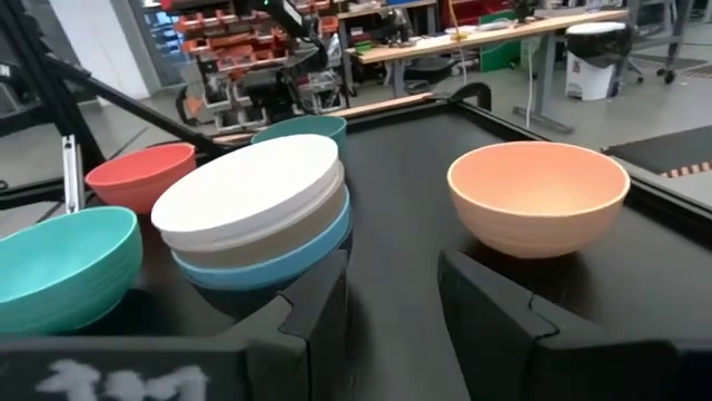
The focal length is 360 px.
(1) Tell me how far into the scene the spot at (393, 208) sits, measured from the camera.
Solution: Maybe 47.6 centimetres.
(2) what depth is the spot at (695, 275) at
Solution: The depth is 31.1 centimetres.
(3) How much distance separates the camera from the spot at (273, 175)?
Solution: The spot at (273, 175) sits about 27.8 centimetres away.
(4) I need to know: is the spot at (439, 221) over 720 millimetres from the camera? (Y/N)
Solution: N.
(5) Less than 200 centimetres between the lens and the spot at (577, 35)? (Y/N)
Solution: N.
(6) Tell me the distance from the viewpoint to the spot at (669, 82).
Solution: 368.8 centimetres from the camera.
